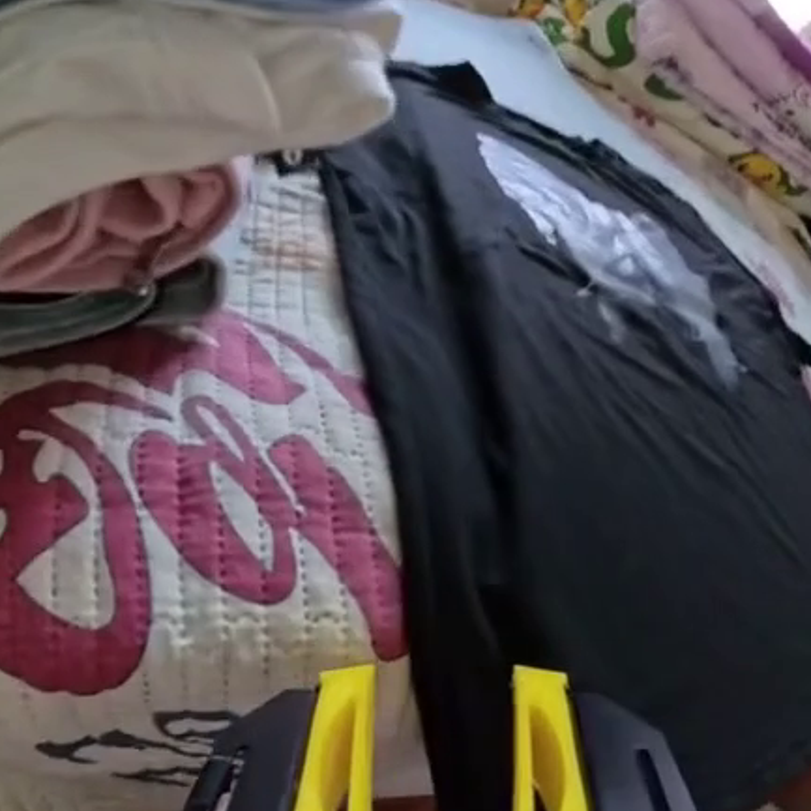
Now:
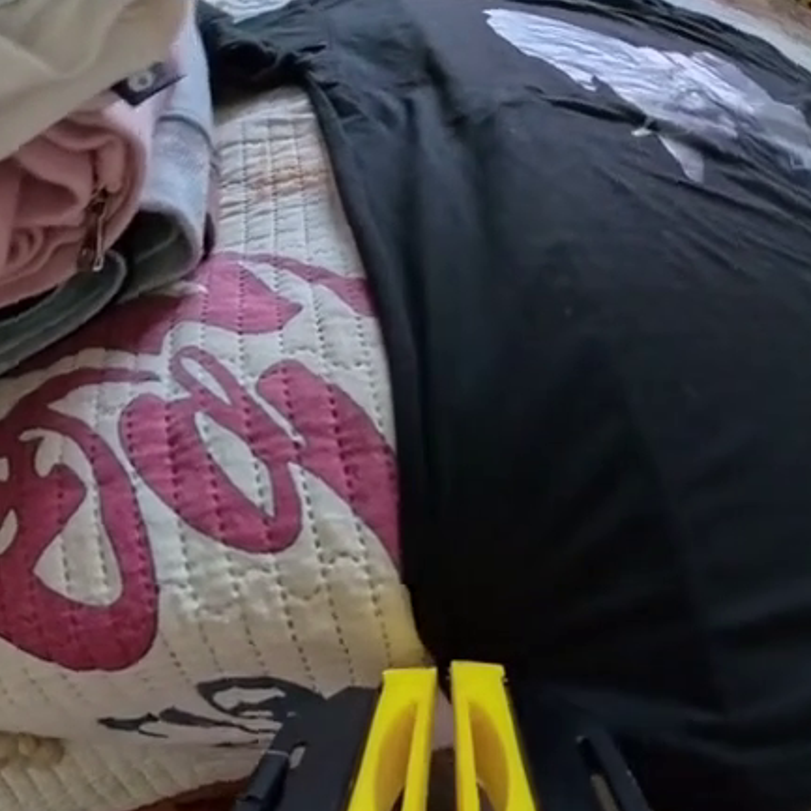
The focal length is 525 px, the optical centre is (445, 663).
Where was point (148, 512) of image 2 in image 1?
[152, 545]
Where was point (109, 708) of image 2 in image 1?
[54, 732]
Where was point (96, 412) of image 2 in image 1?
[104, 434]
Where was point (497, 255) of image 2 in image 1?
[470, 385]
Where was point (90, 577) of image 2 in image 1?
[80, 598]
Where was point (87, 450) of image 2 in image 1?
[92, 468]
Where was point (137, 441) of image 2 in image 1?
[147, 474]
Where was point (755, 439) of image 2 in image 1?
[644, 568]
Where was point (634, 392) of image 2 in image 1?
[563, 521]
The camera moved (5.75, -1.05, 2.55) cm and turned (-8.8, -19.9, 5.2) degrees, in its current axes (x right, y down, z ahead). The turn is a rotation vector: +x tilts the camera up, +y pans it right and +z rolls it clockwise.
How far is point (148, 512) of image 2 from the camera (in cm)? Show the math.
Match in image 1: (152, 545)
Lens distortion: too large to triangulate
Depth ~ 16.5 cm
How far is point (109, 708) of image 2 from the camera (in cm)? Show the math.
Match in image 1: (54, 732)
Lens distortion: too large to triangulate
Depth ~ 19.3 cm
